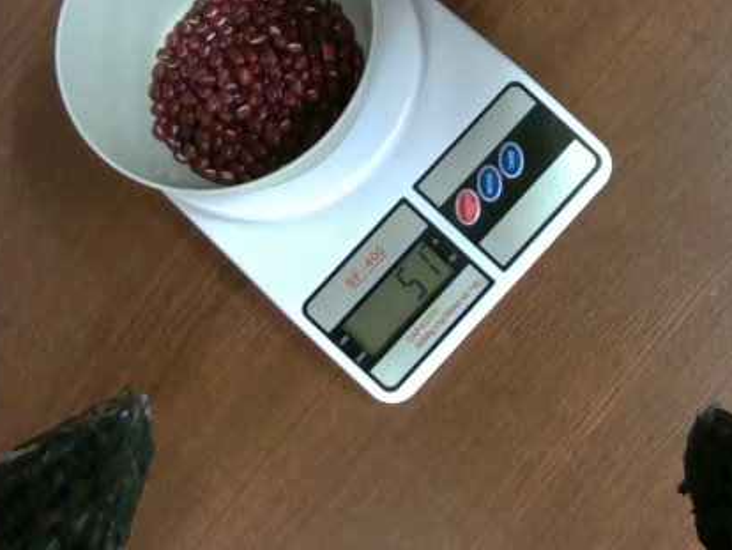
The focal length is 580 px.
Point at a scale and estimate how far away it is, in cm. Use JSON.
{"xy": [386, 246], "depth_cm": 25.5}
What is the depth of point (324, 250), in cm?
25.4
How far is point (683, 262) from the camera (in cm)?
26.5
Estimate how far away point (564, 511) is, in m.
0.253
